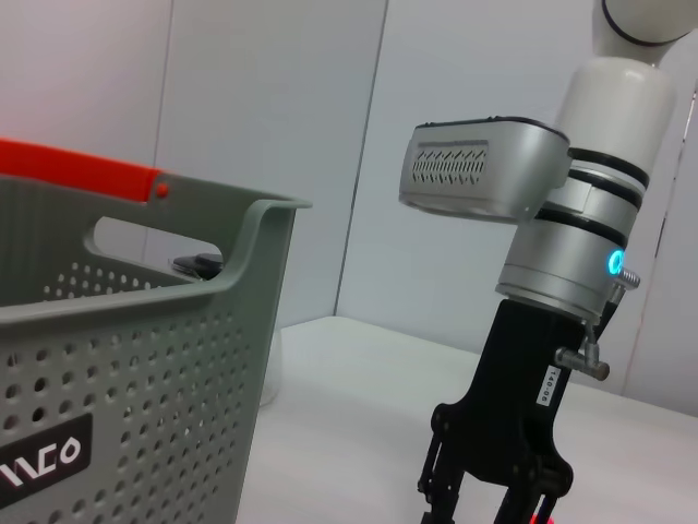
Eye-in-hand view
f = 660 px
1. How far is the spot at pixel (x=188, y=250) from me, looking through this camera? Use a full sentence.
The distance from the camera to the spot at pixel (x=188, y=250) is 658mm.
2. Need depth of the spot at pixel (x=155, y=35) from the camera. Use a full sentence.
By my estimate, the spot at pixel (x=155, y=35) is 560mm from the camera.
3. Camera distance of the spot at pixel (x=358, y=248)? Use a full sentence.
Relative to the camera, the spot at pixel (x=358, y=248) sits at a depth of 948mm.
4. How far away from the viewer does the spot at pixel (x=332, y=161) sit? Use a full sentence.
Along the camera's viewing axis, the spot at pixel (x=332, y=161) is 865mm out.
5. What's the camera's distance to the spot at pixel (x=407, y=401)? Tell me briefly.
The spot at pixel (x=407, y=401) sits 657mm from the camera.
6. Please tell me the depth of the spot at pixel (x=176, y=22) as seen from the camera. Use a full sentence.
The distance between the lens and the spot at pixel (x=176, y=22) is 577mm.
